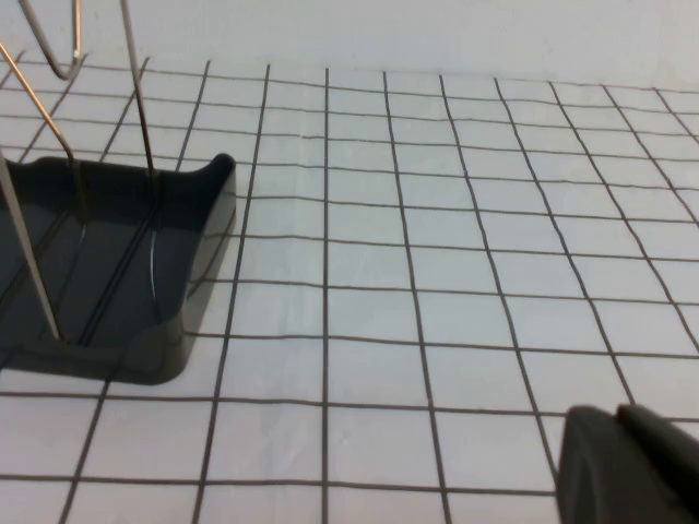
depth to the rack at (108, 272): 35.6 centimetres.
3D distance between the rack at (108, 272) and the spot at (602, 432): 30.4 centimetres.
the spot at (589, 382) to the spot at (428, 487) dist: 10.7 centimetres.
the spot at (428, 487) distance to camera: 27.8 centimetres.
